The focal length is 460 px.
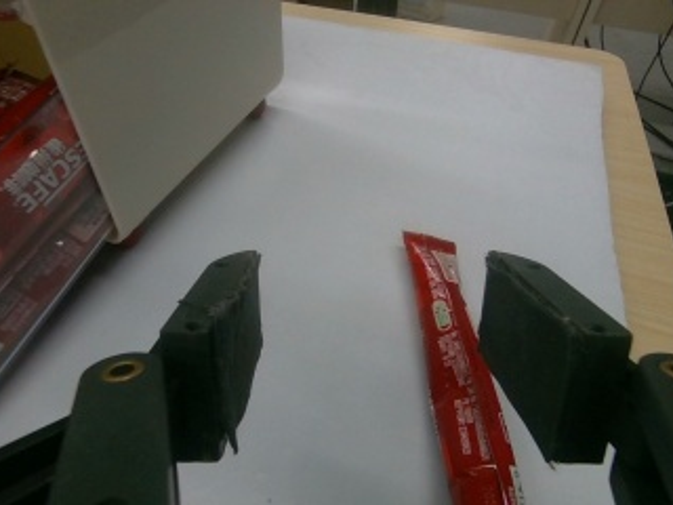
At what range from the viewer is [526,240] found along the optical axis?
221 millimetres

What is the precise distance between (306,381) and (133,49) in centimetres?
13.3

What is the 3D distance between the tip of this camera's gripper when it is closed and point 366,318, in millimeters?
76

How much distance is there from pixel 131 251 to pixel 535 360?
0.179 m

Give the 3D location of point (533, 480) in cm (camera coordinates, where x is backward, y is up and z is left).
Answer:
(-14.6, -7.3, -6.3)

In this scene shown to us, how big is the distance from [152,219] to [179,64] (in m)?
0.074

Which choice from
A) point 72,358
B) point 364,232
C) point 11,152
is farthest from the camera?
point 364,232

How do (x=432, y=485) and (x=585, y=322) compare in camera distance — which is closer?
(x=585, y=322)

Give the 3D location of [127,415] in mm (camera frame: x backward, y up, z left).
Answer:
(-57, -21, 26)

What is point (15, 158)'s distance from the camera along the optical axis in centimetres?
13.7

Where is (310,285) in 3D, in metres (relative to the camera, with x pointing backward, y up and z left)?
(-0.196, -0.014, 0.011)

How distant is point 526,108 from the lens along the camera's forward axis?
30.9 centimetres

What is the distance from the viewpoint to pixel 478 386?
0.484 feet

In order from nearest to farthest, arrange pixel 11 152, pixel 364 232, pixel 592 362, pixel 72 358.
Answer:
1. pixel 592 362
2. pixel 11 152
3. pixel 72 358
4. pixel 364 232

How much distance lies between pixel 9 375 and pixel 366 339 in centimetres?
13.1

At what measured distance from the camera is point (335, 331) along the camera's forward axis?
7.11 inches

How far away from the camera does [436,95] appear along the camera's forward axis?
31.6 cm

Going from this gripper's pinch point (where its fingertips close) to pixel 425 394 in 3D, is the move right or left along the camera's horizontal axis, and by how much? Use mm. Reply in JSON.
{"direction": "right", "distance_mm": 25}

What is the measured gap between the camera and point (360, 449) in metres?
0.150

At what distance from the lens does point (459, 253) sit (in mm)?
213

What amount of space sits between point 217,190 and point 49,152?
0.097 meters

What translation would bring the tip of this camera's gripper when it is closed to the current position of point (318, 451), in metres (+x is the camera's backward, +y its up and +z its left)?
(-0.037, -0.058, 0.013)

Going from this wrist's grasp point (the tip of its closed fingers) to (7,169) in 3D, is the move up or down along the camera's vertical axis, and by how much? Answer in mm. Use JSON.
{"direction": "up", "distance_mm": 32}

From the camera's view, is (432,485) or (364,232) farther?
(364,232)

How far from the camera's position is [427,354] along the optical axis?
0.548 ft

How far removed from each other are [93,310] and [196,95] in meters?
0.102
